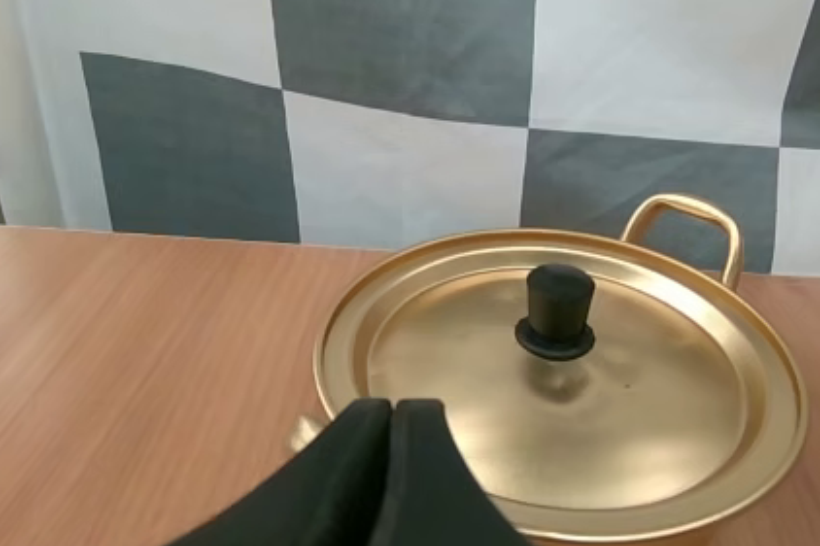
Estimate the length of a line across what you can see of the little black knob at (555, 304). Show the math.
Physical size ≈ 3.3 cm
Opposite edges: (553, 360), (557, 265)
Apparent size = √((557 − 553)² + (360 − 265)²) = 95 px
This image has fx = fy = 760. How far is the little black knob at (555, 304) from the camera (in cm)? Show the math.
Distance from the camera = focal length × physical size / apparent size = 760 × 3.3 / 95 = 26.4 cm
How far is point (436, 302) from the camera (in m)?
0.30
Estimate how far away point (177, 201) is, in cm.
54.2
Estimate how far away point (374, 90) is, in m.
0.45
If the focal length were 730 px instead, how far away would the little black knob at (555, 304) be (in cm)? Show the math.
Distance from the camera = focal length × physical size / apparent size = 730 × 3.3 / 95 = 25.4 cm
